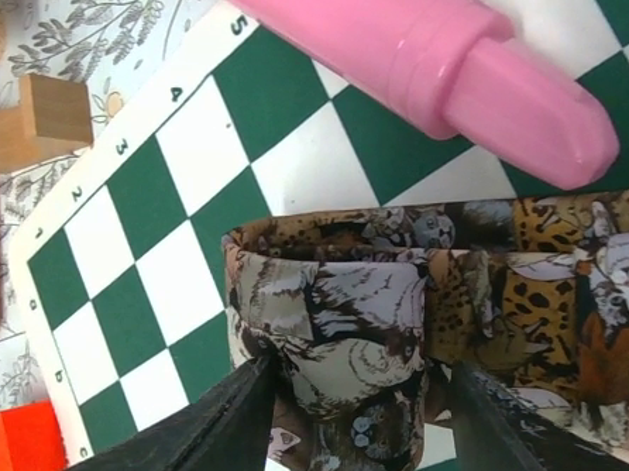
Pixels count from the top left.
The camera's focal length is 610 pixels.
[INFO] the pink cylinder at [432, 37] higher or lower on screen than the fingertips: Higher.
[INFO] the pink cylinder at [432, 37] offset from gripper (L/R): Right 0.6 inches.
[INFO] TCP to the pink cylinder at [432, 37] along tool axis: 1.8 inches.
